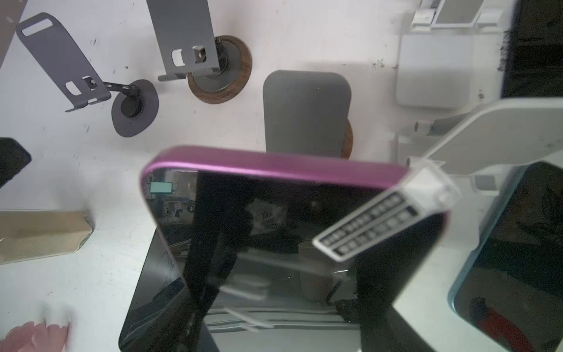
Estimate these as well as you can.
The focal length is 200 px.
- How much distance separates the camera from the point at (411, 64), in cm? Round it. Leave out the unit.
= 22
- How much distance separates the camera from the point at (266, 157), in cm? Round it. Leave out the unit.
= 4
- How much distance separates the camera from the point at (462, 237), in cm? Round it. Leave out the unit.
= 18
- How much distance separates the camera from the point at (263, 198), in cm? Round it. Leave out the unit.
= 5
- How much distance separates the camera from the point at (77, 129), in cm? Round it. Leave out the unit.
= 32
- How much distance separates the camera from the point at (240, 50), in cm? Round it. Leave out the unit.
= 26
